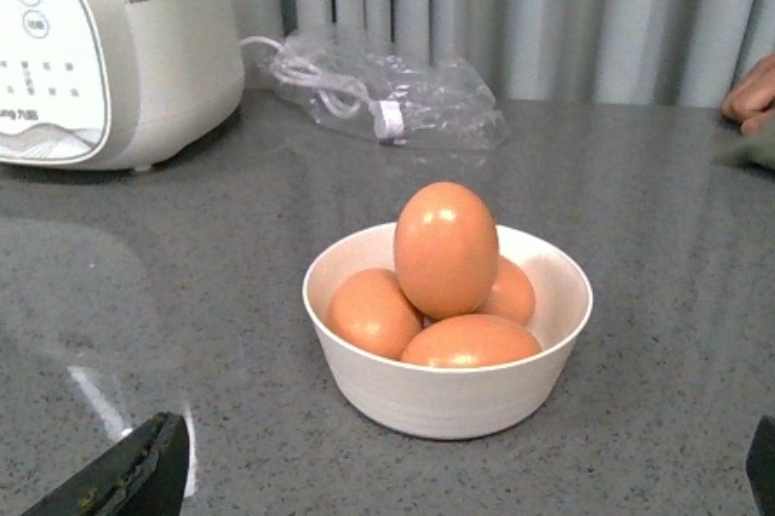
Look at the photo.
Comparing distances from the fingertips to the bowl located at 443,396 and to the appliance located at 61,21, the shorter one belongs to the bowl.
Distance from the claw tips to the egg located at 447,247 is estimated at 16.7 cm.
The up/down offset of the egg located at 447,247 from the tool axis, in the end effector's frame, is 5.1 cm down.
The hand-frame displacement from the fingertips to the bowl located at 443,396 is 0.7 cm right, 8.9 cm down and 11.7 cm forward.
